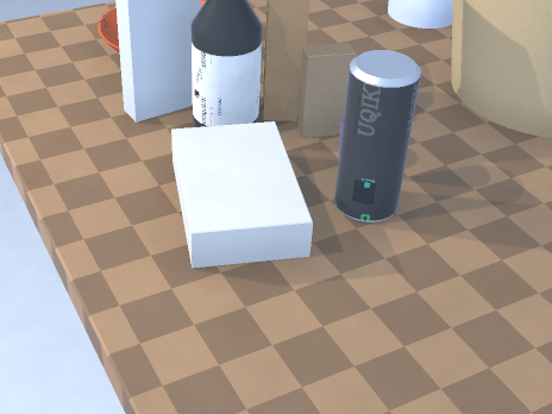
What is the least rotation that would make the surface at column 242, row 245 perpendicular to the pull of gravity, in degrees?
90°
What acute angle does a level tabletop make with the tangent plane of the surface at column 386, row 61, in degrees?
0°
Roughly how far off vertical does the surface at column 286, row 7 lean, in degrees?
0°
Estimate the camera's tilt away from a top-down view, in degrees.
52°
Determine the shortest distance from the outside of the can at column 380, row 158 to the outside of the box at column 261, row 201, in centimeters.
4 cm
